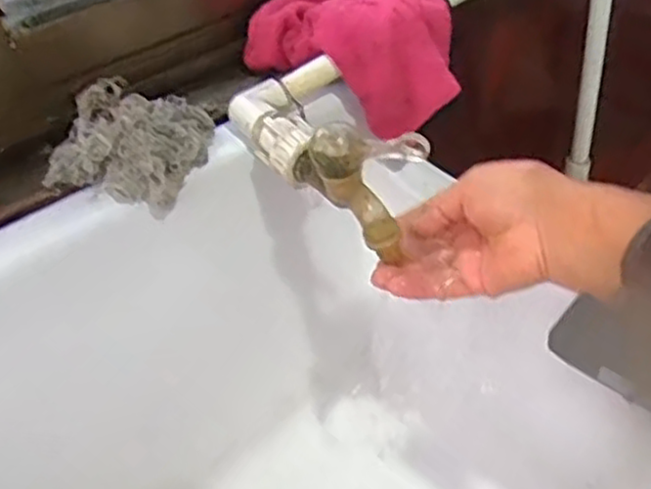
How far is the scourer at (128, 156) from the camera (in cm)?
52.0
